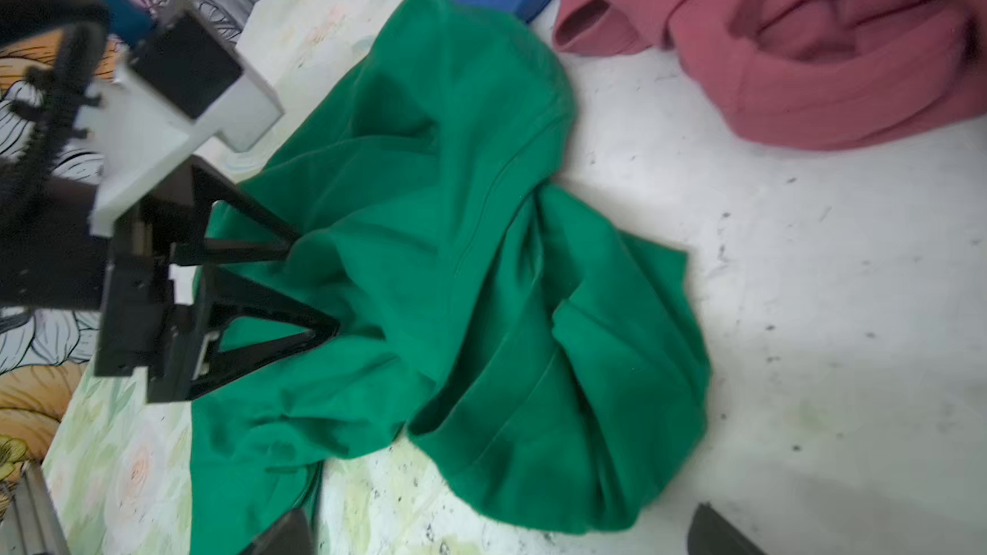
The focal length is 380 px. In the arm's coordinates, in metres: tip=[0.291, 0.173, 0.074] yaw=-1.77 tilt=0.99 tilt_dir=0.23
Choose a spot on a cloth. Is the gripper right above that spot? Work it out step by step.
Cloth: pixel (517, 344)
Going straight down, the gripper lands at: (562, 513)
Offset right in the image ≈ -0.006 m
Offset up in the image ≈ 0.052 m
Image right, in the arm's axes = (cos(yaw), sin(yaw)) = (cos(-1.77), sin(-1.77)) = (-0.198, -0.980)
Image up, in the arm's axes = (-sin(yaw), cos(yaw)) = (0.980, -0.198)
Move = offset right × image right + offset up × image up = -0.006 × (-0.198, -0.980) + 0.052 × (0.980, -0.198) = (0.052, -0.004) m
New position = tip + move = (0.291, 0.173) + (0.052, -0.004) = (0.343, 0.169) m
Distance to move = √(0.052² + (-0.004)²) = 0.052 m
Lined up (within 0.02 m)? 0.052 ≥ 0.02, so no
